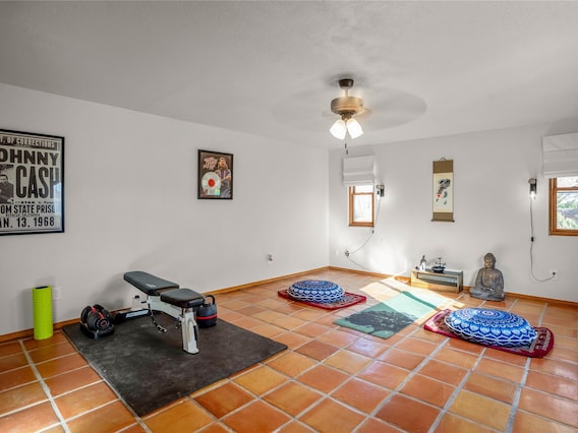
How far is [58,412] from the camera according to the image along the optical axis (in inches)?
90.3

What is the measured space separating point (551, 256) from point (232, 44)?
5.03 metres

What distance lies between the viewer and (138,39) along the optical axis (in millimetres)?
2565

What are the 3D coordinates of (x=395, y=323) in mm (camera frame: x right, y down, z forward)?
(1210, 1220, 3942)

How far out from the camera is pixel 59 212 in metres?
3.82

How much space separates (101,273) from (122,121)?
187 cm

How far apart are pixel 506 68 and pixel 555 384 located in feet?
8.56

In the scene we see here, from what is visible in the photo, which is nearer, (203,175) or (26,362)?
(26,362)

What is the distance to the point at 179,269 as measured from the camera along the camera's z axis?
4.87 m

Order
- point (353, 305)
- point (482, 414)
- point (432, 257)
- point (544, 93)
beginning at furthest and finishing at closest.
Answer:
1. point (432, 257)
2. point (353, 305)
3. point (544, 93)
4. point (482, 414)

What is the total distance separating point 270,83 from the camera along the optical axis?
135 inches

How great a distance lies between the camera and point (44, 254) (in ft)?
12.3

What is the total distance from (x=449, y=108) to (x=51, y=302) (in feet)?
16.3

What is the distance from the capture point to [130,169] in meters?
4.39

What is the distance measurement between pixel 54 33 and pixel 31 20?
16 centimetres

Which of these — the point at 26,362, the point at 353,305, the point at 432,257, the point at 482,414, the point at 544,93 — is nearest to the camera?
the point at 482,414

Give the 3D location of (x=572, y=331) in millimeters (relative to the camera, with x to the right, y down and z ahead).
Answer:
(3038, 1238, 3701)

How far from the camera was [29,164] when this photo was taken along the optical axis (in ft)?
11.9

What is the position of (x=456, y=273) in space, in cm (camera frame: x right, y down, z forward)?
(261, 90, 539)

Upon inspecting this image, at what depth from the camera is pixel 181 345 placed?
3.36 metres

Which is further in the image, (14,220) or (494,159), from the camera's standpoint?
(494,159)

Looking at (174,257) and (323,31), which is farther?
(174,257)

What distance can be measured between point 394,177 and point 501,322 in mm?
3430
